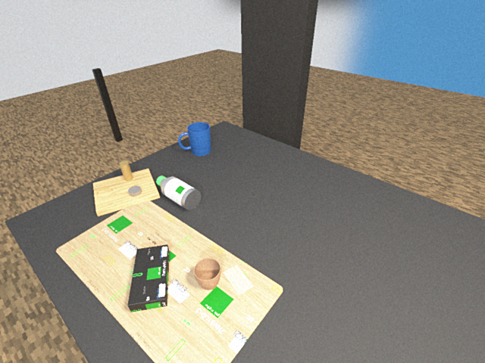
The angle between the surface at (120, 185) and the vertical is 90°.
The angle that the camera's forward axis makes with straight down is 53°.
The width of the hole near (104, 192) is 4.5 centimeters.
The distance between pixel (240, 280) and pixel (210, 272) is 6.8 centimeters.
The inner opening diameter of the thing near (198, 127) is 7.5 centimeters.
